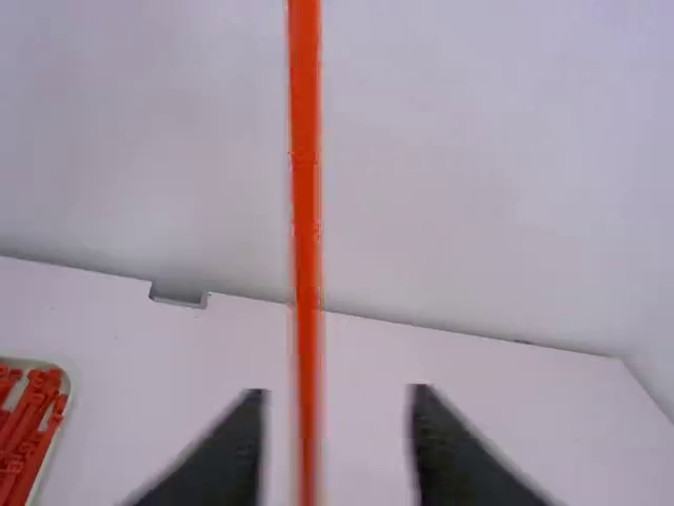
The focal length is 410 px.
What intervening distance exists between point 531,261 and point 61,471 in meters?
0.60

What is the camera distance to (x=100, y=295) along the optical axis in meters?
0.45

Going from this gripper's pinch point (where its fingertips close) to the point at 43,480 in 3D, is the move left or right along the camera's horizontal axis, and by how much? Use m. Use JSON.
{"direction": "left", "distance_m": 0.221}

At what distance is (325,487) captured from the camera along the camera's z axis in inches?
15.08

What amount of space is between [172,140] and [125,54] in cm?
8.4

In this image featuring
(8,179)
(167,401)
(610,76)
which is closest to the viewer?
(167,401)

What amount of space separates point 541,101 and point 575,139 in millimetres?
76

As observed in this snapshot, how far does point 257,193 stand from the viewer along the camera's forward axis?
46.8cm

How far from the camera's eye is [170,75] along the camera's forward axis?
0.38 meters

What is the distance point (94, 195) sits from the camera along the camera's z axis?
0.44 m

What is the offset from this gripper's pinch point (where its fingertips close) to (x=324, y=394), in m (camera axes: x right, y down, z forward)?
(-0.016, 0.119, 0.368)

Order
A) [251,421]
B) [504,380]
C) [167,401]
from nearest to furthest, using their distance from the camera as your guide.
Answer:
1. [251,421]
2. [167,401]
3. [504,380]

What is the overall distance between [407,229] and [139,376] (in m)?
0.35

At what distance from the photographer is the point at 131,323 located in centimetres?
43.8

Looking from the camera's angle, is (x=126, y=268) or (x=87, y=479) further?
(x=126, y=268)

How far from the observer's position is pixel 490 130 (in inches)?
18.43

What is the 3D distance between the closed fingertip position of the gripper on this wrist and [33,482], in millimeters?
319

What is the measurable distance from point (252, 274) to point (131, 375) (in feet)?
0.63

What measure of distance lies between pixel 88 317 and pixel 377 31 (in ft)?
1.33

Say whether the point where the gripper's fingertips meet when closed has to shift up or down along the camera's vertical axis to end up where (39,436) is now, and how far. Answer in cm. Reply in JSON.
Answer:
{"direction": "down", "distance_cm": 10.3}

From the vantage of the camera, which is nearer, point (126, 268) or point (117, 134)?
point (117, 134)

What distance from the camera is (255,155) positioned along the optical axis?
44.1cm

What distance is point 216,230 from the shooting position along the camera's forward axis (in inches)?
19.25

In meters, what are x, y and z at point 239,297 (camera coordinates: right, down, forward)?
(-0.126, 0.051, 0.530)

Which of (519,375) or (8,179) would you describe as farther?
(519,375)

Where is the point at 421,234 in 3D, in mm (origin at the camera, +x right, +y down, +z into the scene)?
(110, -31, 544)

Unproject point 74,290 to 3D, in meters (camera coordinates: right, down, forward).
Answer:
(-0.285, 0.035, 0.442)
